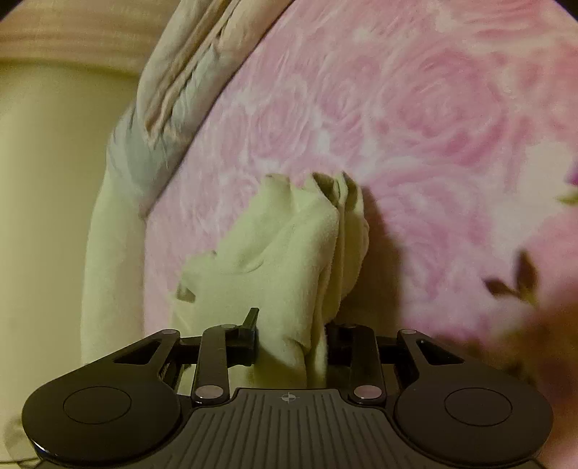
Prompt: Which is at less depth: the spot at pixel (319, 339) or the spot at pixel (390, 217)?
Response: The spot at pixel (319, 339)

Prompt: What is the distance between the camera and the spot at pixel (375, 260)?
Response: 16.7 cm

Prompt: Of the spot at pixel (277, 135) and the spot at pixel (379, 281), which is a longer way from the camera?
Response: The spot at pixel (277, 135)

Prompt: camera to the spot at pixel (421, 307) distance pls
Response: 13.9 cm

